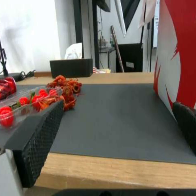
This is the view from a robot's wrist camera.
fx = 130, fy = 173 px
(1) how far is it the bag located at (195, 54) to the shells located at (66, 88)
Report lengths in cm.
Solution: 38.3 cm.
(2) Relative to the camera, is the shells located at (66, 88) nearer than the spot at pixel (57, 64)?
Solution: Yes.
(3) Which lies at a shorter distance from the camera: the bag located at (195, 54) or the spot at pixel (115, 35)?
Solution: The bag located at (195, 54).
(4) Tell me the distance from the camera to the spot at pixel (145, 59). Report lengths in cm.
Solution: 260.1 cm.
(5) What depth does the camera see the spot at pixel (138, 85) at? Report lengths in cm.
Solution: 53.9 cm.
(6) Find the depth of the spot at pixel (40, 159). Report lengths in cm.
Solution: 10.1 cm.
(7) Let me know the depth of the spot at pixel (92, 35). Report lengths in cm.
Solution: 136.5 cm.
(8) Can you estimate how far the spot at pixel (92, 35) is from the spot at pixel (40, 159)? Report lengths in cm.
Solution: 136.7 cm.
